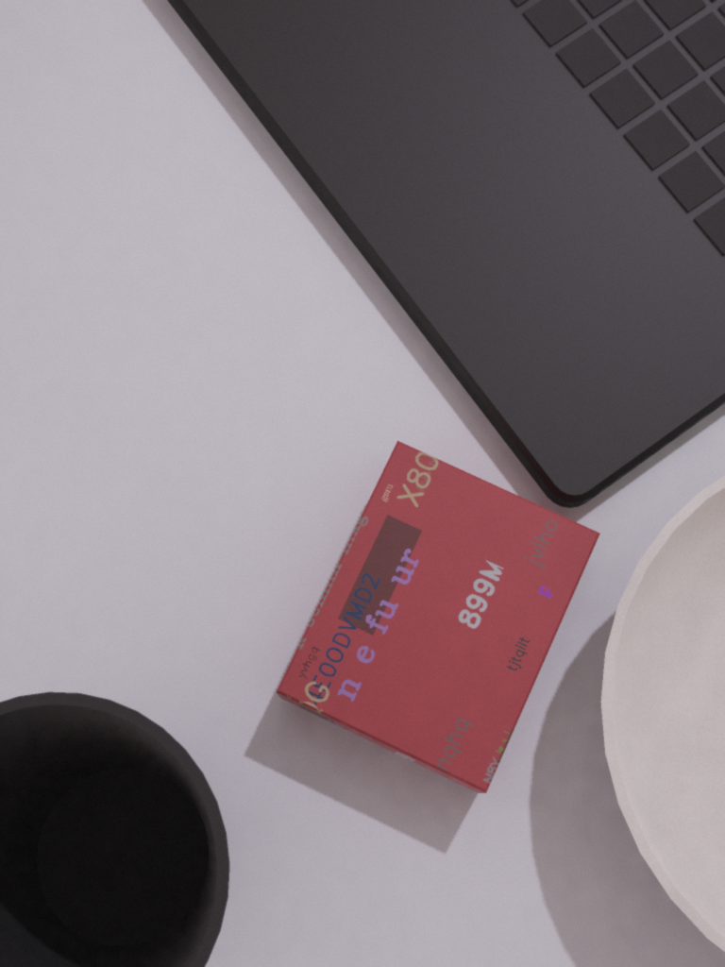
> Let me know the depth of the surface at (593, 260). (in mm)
443 millimetres
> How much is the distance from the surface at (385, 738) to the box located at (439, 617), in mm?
40 millimetres
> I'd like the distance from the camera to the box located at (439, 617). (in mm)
400 millimetres
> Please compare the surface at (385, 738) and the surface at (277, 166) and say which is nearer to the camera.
The surface at (385, 738)
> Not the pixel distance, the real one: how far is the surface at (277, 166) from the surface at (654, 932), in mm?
280 millimetres
